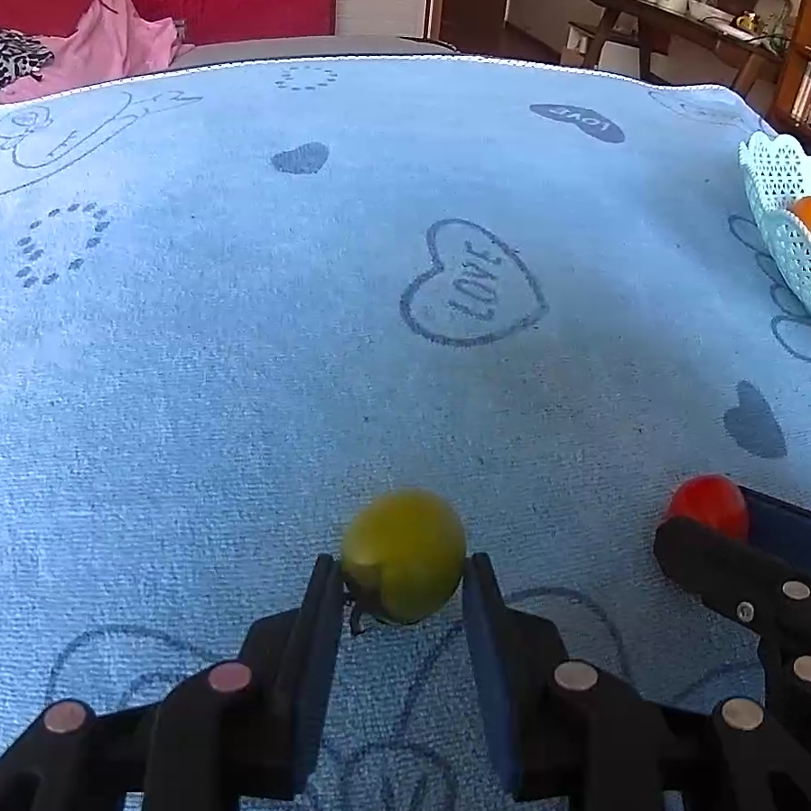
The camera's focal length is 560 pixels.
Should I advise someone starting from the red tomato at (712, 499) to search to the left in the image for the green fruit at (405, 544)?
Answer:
yes
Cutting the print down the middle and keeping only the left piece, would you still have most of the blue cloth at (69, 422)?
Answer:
yes
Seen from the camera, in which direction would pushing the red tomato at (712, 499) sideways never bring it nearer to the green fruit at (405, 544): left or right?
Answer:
right
